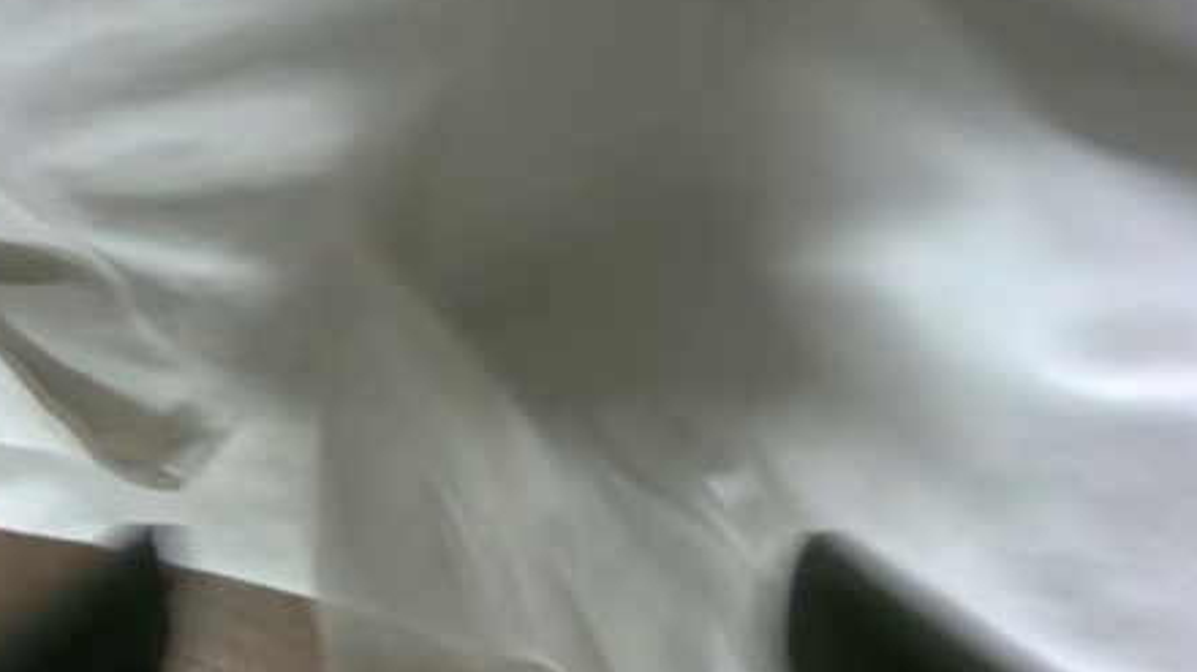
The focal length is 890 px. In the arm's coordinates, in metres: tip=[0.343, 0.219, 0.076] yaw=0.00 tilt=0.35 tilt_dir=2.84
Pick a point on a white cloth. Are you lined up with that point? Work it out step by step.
White cloth: at (504, 183)
Where the gripper would land: (627, 290)
Gap right in the image ≈ -0.026 m
Gap up in the image ≈ 0.020 m
Image right, in the arm's axes = (cos(yaw), sin(yaw)) = (cos(0.00), sin(0.00)) = (1.000, 0.000)
Image up, in the arm's axes = (-sin(yaw), cos(yaw)) = (0.000, 1.000)
Move = gap right × image right + gap up × image up = -0.026 × (1.000, 0.000) + 0.020 × (0.000, 1.000) = (-0.026, 0.020) m
New position = tip + move = (0.343, 0.219) + (-0.026, 0.020) = (0.317, 0.239) m
Length of the move = √((-0.026)² + 0.020²) = 0.033 m
Lined up (within 0.02 m)? 0.033 ≥ 0.02, so no
